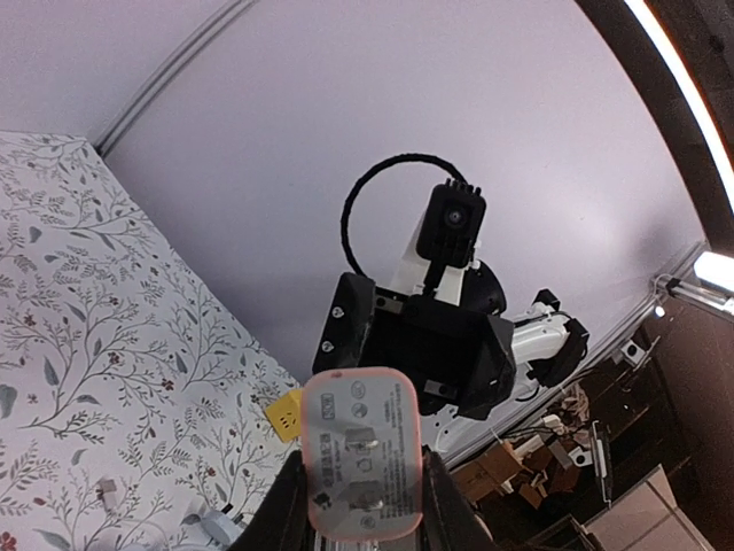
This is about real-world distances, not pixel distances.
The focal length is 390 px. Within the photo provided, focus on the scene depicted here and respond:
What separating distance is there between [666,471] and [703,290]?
415.6cm

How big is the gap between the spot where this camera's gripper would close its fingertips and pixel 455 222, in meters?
0.18

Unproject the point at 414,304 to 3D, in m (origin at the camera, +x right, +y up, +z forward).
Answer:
(0.032, -0.022, 0.245)

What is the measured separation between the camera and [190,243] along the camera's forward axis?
0.71m

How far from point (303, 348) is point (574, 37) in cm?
83.7

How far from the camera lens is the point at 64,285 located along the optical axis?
1.186ft

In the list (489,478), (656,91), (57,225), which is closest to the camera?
(57,225)

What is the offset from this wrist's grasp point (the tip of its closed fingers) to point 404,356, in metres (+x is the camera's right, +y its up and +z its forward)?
(0.026, -0.005, 0.160)

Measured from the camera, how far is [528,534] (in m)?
3.12

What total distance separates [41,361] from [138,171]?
51.2 cm

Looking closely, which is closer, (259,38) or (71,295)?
(71,295)

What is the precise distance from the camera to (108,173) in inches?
23.32

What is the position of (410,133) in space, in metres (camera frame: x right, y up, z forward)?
(0.083, 0.242, 0.668)

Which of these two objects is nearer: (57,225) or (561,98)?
(57,225)

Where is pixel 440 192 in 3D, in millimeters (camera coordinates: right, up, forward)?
(49, 48, 240)

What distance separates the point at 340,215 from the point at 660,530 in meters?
4.40

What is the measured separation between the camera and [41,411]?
24.3 cm

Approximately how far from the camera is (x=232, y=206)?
0.70 meters

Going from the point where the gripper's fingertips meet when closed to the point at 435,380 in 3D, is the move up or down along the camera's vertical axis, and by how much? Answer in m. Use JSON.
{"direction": "down", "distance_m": 0.021}

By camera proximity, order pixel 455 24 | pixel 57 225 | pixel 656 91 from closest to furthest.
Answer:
pixel 57 225, pixel 455 24, pixel 656 91

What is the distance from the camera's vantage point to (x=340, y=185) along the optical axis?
0.69 m

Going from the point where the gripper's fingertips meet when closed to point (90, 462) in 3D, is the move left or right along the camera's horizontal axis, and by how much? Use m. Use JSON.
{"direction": "left", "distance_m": 0.238}

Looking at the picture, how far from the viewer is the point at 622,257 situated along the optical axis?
27.97 inches

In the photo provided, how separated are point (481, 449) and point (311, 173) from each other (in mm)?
702

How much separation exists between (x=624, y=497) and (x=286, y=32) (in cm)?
434.4

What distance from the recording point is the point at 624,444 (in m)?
3.39

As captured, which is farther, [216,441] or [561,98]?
[561,98]
